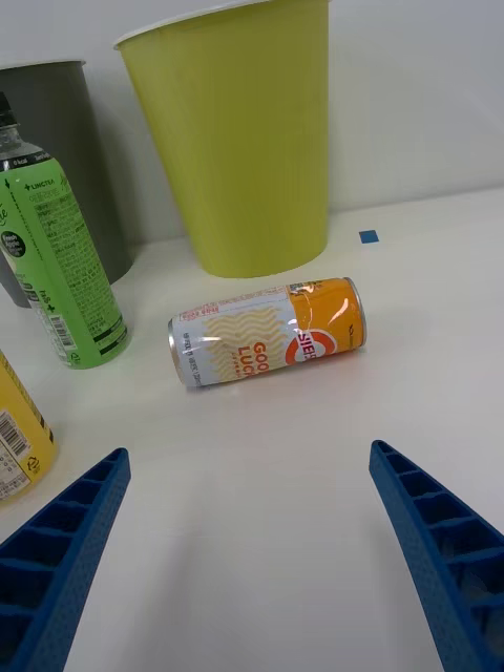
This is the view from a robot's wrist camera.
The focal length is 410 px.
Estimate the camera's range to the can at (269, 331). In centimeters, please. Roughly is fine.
approximately 28cm

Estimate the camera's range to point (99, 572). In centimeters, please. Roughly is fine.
approximately 20cm

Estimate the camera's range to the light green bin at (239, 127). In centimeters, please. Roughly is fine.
approximately 35cm

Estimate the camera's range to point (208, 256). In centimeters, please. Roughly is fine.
approximately 45cm

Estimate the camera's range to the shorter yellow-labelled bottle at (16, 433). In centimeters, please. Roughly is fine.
approximately 23cm

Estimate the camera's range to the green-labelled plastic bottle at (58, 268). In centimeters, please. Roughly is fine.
approximately 30cm

